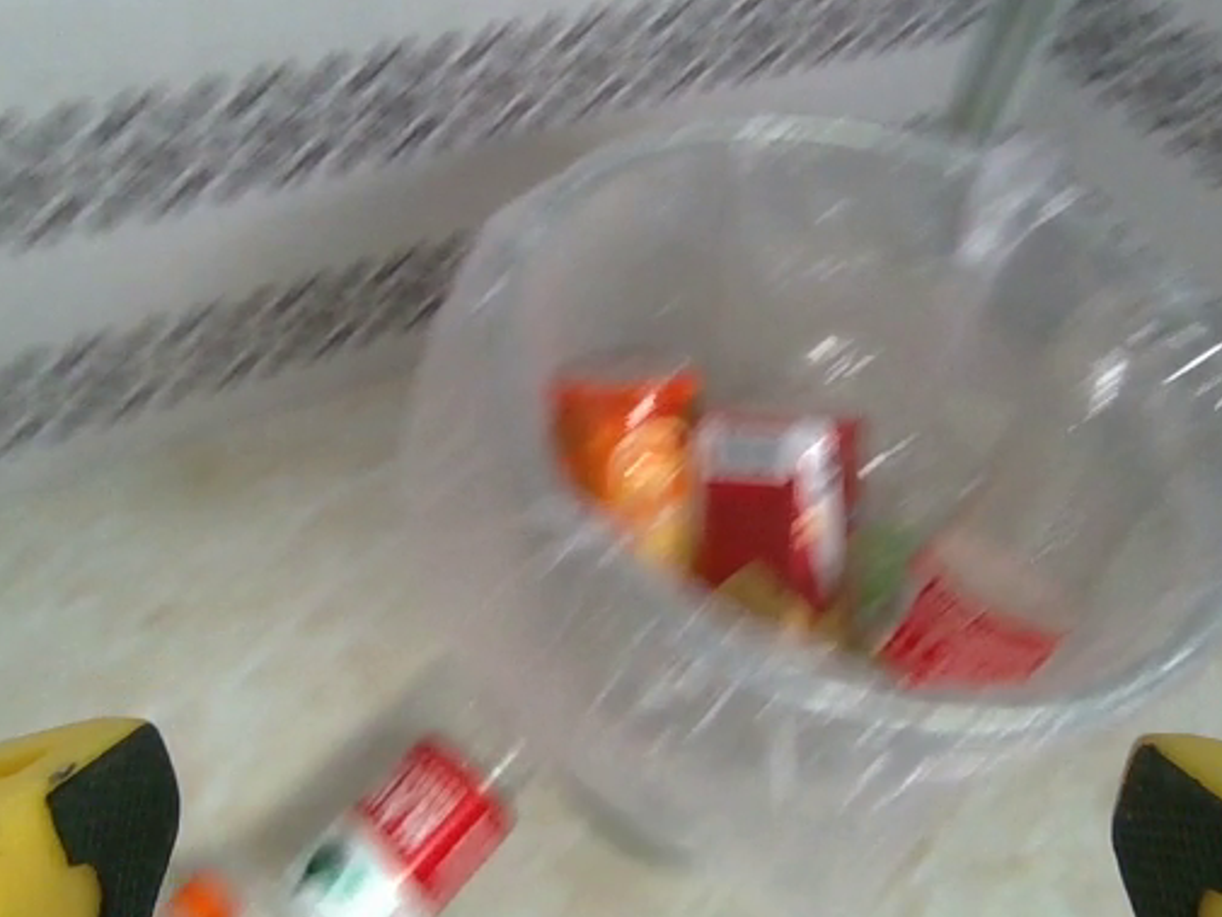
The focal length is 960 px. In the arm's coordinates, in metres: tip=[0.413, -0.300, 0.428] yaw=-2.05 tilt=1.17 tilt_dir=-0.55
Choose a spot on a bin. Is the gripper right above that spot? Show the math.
Bin: pixel (460, 359)
Spot straight below the gripper: below the picture
Error right in the picture ≈ -0.038 m
Error up in the picture ≈ 0.172 m
Picture right, in the arm's axes = (cos(yaw), sin(yaw)) = (cos(-2.05), sin(-2.05)) = (-0.461, -0.887)
Picture up, in the arm's axes = (-sin(yaw), cos(yaw)) = (0.887, -0.461)
Move = error right × picture right + error up × picture up = -0.038 × (-0.461, -0.887) + 0.172 × (0.887, -0.461) = (0.170, -0.046) m
Target = tip + move = (0.413, -0.300) + (0.170, -0.046) = (0.583, -0.346) m
Distance to move = √(0.170² + (-0.046)²) = 0.176 m
Lined up (within 0.02 m)? 0.176 ≥ 0.02, so no
